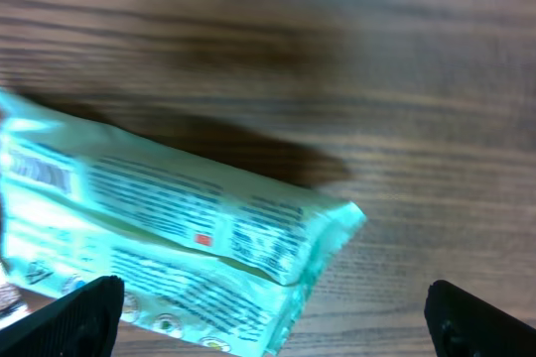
1. left/right + up/down from the gripper's centerline to the teal packet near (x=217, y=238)
(in millimeters)
19 to the left, 9 up
2. how far till the fingertips are even with the teal packet
(in millimeters) Number only.
16
